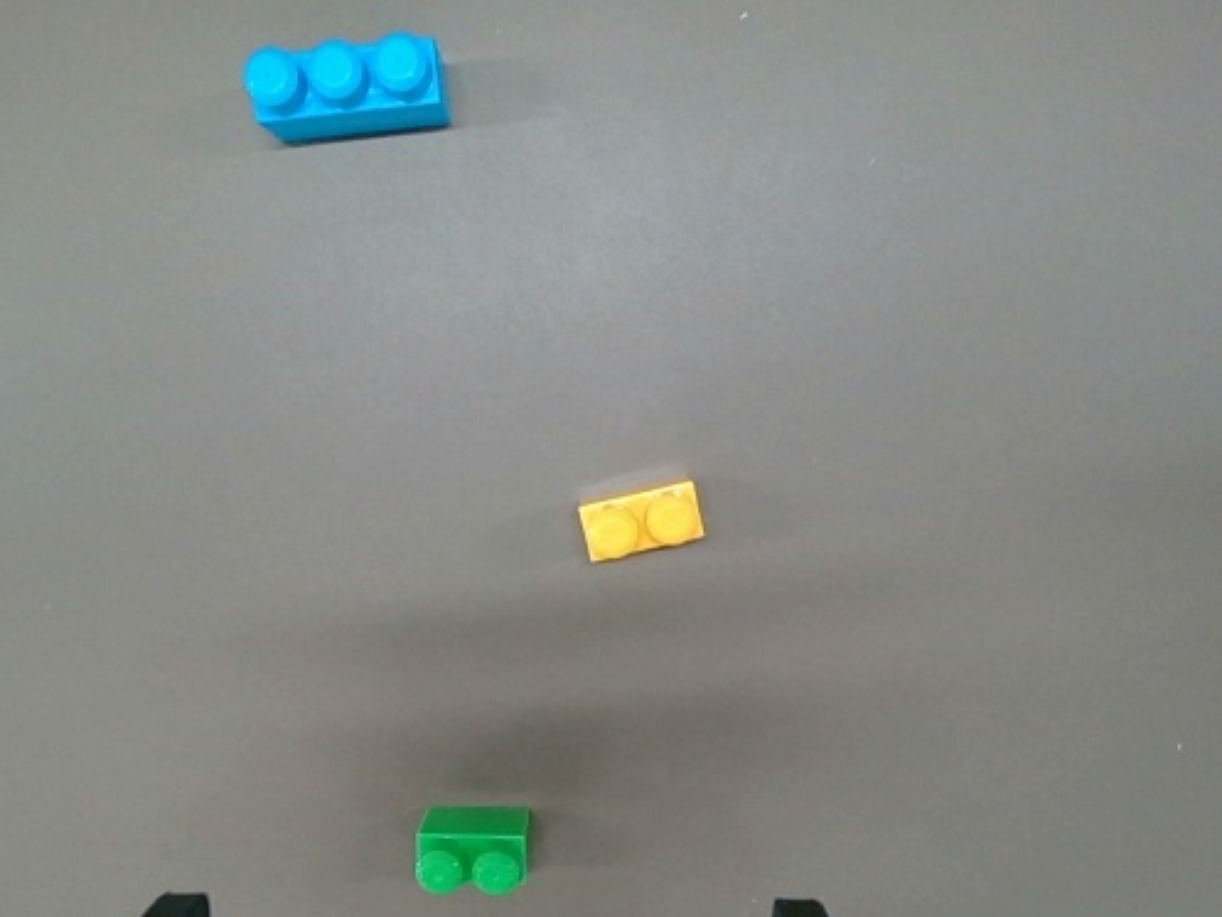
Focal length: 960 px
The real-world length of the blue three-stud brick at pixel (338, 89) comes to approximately 9.4 centimetres.
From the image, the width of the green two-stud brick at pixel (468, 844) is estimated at 6.2 centimetres.
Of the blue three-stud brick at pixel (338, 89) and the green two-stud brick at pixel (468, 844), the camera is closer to the blue three-stud brick.
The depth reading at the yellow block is 49.5 centimetres.
